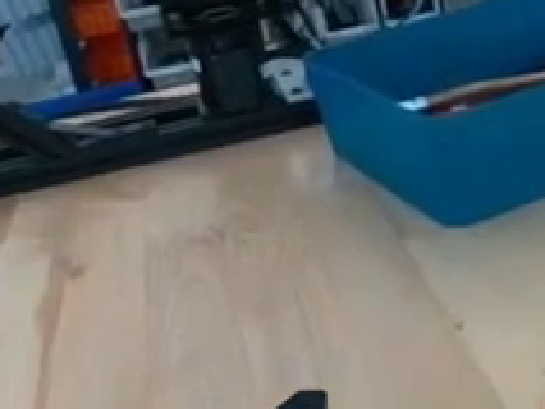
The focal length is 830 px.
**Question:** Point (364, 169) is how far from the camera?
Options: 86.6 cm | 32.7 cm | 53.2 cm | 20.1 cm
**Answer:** 53.2 cm

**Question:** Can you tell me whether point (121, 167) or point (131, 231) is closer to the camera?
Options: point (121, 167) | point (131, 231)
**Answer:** point (131, 231)

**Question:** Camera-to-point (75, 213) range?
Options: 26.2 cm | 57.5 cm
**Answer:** 57.5 cm

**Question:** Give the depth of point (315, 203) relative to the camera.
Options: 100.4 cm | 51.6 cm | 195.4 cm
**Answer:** 51.6 cm

